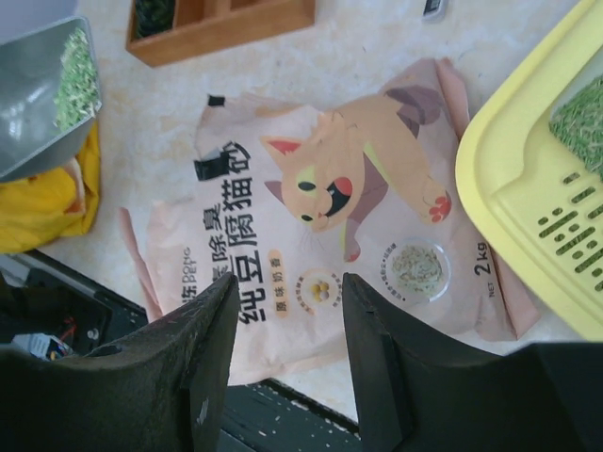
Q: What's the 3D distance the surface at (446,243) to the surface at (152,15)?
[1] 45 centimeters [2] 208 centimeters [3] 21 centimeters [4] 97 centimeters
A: [1]
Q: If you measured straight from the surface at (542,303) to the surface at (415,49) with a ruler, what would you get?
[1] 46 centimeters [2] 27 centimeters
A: [2]
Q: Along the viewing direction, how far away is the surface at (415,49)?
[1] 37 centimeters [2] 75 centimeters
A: [1]
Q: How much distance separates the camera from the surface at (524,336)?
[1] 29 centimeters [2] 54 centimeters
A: [1]
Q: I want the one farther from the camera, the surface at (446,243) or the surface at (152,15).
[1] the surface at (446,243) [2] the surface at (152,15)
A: [2]
